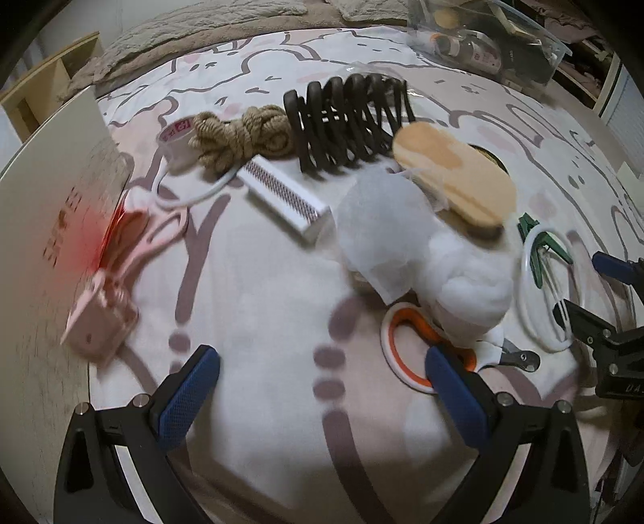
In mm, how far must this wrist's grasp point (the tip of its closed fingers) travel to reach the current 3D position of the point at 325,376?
29

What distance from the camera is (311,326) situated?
114 millimetres

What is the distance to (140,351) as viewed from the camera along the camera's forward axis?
11.1cm

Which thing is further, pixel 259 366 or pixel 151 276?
pixel 151 276

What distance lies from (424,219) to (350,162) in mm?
95

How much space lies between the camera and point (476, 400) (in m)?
0.062

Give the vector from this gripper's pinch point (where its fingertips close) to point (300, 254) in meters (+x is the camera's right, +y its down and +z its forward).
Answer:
(-0.010, -0.046, 0.000)

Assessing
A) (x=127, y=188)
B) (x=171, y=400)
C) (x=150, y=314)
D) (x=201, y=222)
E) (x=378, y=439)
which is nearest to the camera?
(x=171, y=400)

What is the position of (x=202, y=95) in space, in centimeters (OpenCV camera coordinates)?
(-16.4, -25.5, 25.0)

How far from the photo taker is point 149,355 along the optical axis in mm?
110

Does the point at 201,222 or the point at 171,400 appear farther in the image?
the point at 201,222

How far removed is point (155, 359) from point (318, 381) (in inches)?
3.53

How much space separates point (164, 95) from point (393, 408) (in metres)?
0.500

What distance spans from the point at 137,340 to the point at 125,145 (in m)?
0.280

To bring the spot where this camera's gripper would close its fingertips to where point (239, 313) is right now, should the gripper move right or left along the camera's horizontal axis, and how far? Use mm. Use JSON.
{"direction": "left", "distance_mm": 40}

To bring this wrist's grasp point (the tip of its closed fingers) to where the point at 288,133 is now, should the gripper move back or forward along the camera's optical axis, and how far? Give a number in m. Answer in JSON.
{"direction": "forward", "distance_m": 0.020}

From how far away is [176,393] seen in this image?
0.070 m

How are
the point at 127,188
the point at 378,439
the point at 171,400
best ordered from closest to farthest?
the point at 171,400, the point at 378,439, the point at 127,188

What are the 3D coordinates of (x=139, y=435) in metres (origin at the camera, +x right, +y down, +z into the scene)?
(-0.052, 0.046, 0.046)

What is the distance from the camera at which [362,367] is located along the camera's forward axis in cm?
10.4

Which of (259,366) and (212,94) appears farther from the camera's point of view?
(212,94)

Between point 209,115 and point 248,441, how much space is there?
7.75 inches

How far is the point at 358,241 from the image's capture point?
93 millimetres

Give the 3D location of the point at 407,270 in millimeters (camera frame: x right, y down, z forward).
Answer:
(33, -2, 90)

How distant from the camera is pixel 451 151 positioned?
121mm

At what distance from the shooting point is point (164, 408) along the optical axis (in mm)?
61

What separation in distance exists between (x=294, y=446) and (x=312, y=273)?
0.275 ft
